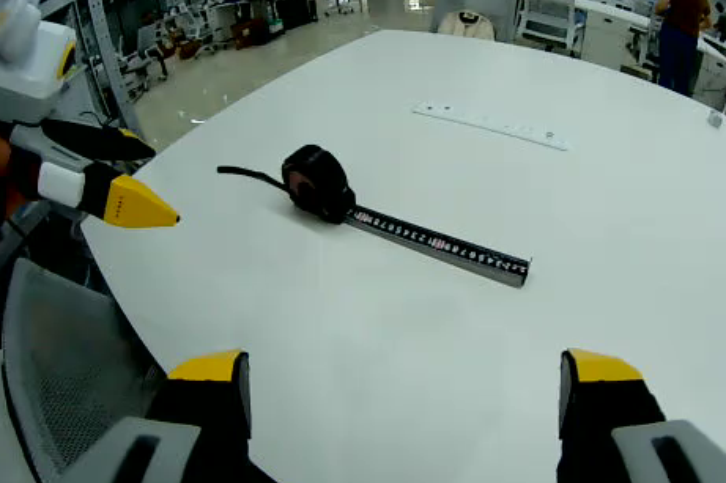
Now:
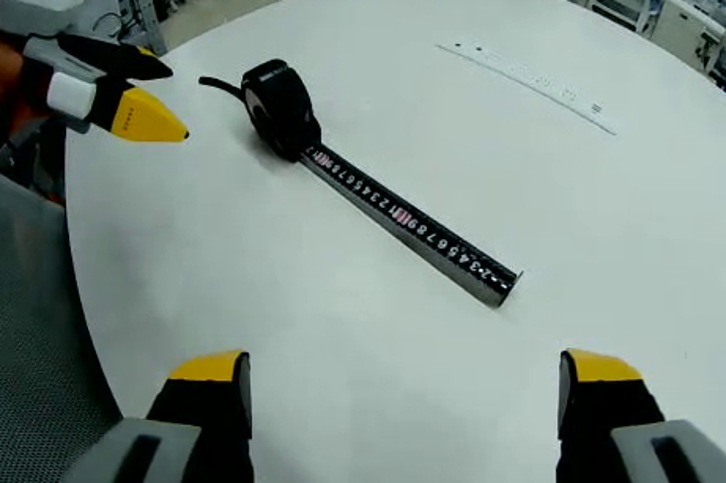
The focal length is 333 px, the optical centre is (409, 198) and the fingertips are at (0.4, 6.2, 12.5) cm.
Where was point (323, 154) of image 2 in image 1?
[362, 213]
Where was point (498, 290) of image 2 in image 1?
[520, 274]
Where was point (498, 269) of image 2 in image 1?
[514, 261]
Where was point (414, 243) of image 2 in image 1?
[452, 259]
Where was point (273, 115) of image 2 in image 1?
[319, 189]
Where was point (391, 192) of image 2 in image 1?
[424, 229]
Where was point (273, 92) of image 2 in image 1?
[317, 171]
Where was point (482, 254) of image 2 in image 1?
[501, 253]
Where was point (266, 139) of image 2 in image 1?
[311, 209]
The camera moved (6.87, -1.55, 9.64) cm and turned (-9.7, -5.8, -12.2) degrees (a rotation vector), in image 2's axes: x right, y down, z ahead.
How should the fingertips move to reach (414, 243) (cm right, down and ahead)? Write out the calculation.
In image 1: (452, 259)
Lens distortion: small
Corrected for the turn = (452, 259) rotated by (9.7, 5.8, 12.2) degrees = (478, 214)
Disparity in x = 478 - 414 = 64 px
Pixels from centre = 478 - 409 = 69 px
Depth = (focal length · move right - pixels from centre · move ahead) / disparity = (333 · 6.87 - 69 · 9.64) / 64 = (2287.71 - 665.16) / 64 = 1622.55 / 64 = 25.4 cm
Right of the camera = (x - centre x) · depth / focal length = (414 - 409) · 25.4 / 333 = 0.4 cm
Down from the camera = (y - centre y) · depth / focal length = (243 - 198) · 25.4 / 333 = 3.4 cm
From the fingertips = (right, down, depth) - fingertips = (0.4, 3.4, 25.4) - (0.4, 6.2, 12.5) = (0.0, -2.8, 12.9) cm
Between the fingers? no
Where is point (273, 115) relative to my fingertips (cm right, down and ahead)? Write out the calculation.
In image 1: (319, 189)
Lens distortion: too large to triangulate
Depth ≈ 27.4 cm
Right of the camera ≈ -12.1 cm
Down from the camera ≈ -7.5 cm
From the fingertips = (right, down, depth) - fingertips = (-12.1, -7.5, 27.4) - (0.4, 6.2, 12.5) = (-12.5, -13.7, 14.9) cm
Between the fingers? no
